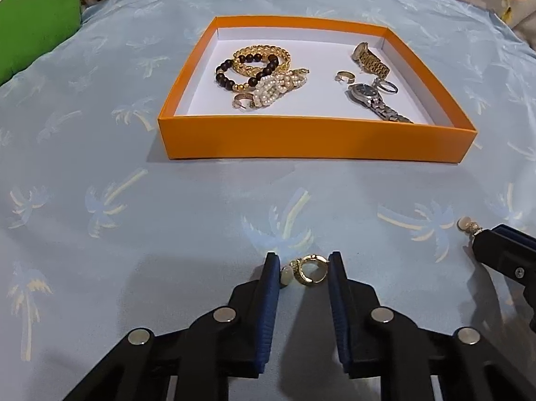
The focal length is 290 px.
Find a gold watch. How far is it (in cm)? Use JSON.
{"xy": [370, 59], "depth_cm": 26.7}
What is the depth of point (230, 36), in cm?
29.2
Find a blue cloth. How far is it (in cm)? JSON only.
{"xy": [116, 210], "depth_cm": 13.9}
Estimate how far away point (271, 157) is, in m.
0.174
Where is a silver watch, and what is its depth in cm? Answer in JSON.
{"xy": [370, 98], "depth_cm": 22.3}
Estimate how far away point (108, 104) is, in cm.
20.5
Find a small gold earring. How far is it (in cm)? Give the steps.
Pixel: (313, 271)
Edge pixels: (303, 256), (304, 285)
Apparent span = √((304 - 303)² + (285 - 256)²) = 29 px
Actual span ≈ 1.4 cm
Distance = focal length × actual span / apparent span = 290 × 1.4 / 29 = 14.0 cm
